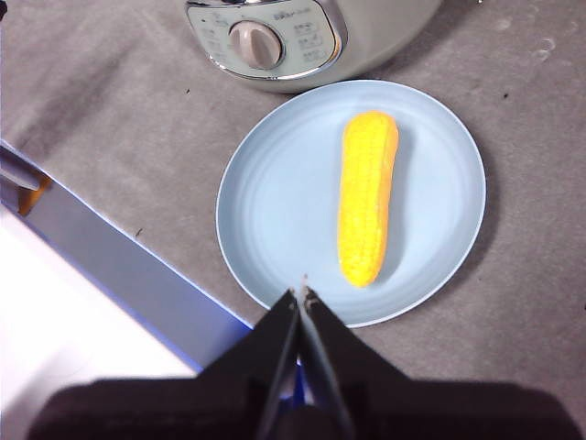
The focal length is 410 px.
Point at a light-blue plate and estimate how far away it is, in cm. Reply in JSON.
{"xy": [266, 196], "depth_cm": 34.9}
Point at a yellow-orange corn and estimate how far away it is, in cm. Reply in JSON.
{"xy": [368, 194], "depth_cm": 28.8}
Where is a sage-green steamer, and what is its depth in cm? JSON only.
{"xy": [385, 22], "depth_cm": 30.8}
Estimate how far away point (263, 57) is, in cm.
31.7
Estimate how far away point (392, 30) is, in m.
0.32
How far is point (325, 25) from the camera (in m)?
0.29
